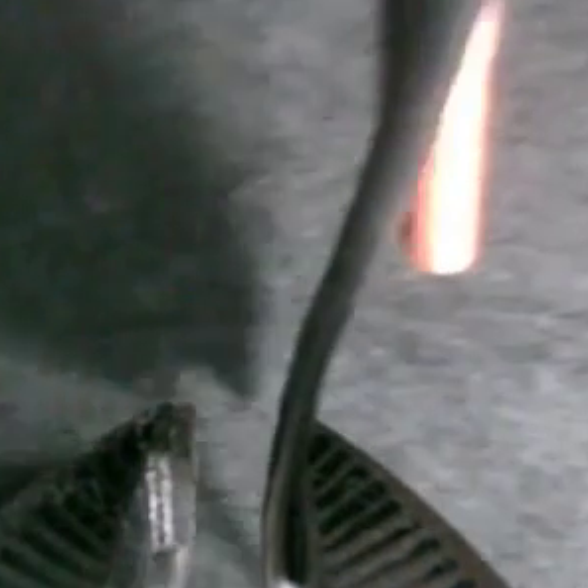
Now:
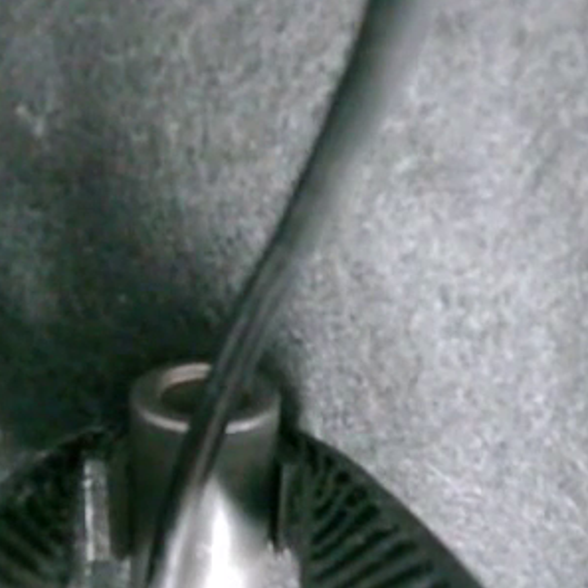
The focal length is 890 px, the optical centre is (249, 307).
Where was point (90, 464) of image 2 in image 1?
on the gripper
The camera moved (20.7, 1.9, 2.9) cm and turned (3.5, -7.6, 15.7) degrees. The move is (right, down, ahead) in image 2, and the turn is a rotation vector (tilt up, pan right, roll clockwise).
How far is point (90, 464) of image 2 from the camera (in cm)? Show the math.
Match in image 1: it moves with the camera, so can't triangulate
Depth ~ 11.1 cm
